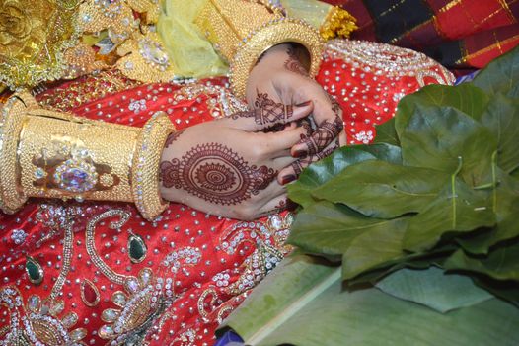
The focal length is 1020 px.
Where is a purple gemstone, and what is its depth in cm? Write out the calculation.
Location: (76, 179)
Endpoints: (61, 174), (91, 185)
Apparent size = sqrt((91 - 61)^2 + (185 - 174)^2) = 32 px
Real size ≈ 3.1 cm
Distance = focal length * real size / apparent size = 1020 * 3.1 / 32 = 98.8 cm
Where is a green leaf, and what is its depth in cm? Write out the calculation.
Location: (383, 188)
Endpoints: (312, 193), (444, 185)
Apparent size = sqrt((444 - 312)^2 + (193 - 185)^2) = 132 px
Real size ≈ 9.7 cm
Distance = focal length * real size / apparent size = 1020 * 9.7 / 132 = 75.0 cm
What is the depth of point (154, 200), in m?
1.002
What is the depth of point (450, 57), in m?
1.226
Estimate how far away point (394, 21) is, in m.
1.246
